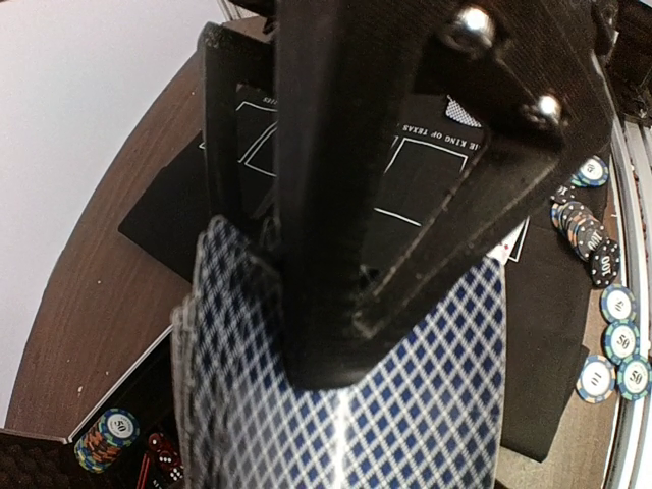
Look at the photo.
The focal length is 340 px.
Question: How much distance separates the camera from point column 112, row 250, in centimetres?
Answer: 38.4 centimetres

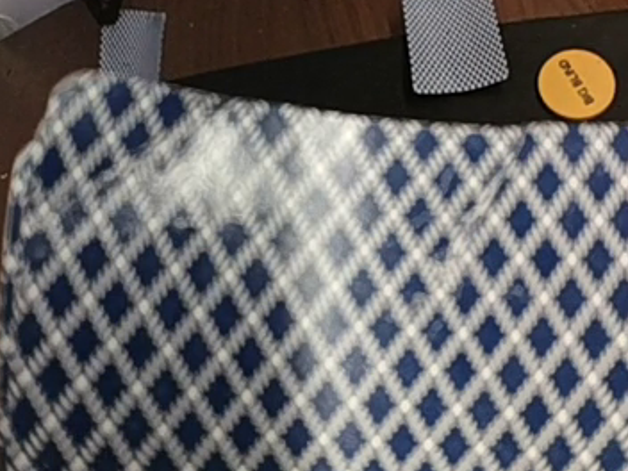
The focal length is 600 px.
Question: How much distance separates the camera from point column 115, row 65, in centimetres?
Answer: 41.7 centimetres

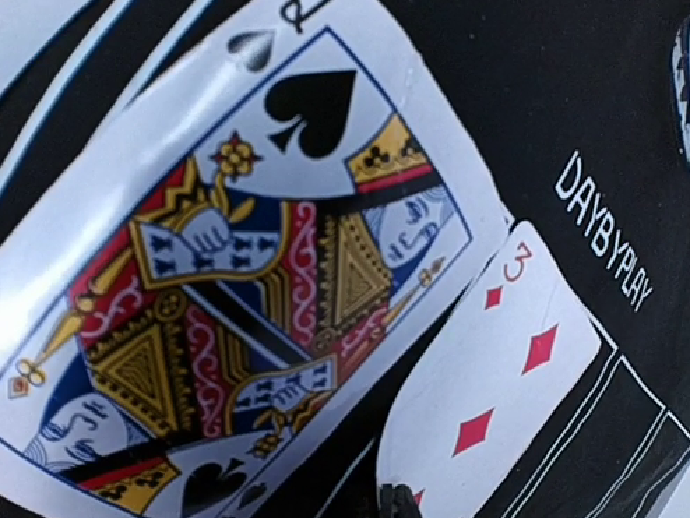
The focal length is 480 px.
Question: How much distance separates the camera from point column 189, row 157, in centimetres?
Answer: 5.3 centimetres

